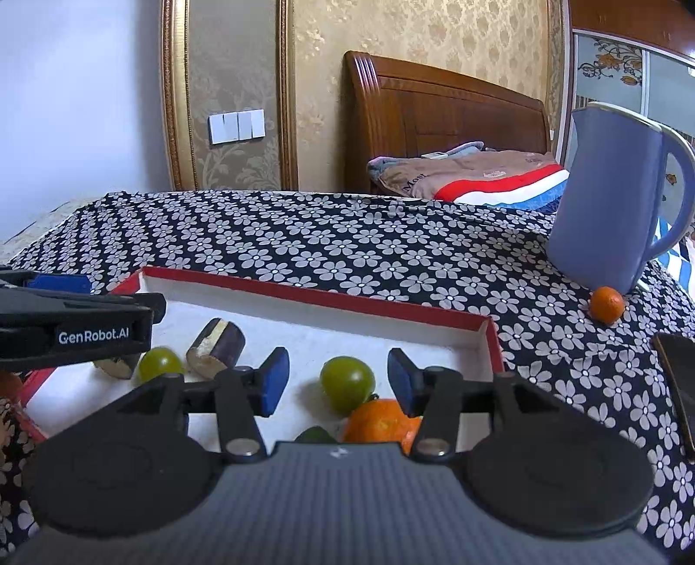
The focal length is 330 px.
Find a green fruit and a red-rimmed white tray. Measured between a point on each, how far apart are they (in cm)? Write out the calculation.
Green fruit: pixel (348, 383), depth: about 18.4 cm
Red-rimmed white tray: pixel (317, 326), depth: about 26.2 cm
Offset in the image plane: about 3.2 cm
Depth offset = 26.2 - 18.4 = 7.8 cm
Straight-line distance = sqrt(offset in the image plane^2 + depth offset^2) = sqrt(3.2^2 + 7.8^2) = 8.4 cm
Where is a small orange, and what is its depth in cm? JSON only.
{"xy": [607, 304], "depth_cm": 25.6}
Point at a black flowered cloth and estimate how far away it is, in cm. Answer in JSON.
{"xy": [430, 254], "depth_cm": 38.4}
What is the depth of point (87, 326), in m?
0.114
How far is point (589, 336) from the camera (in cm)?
24.7
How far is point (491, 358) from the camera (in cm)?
20.3
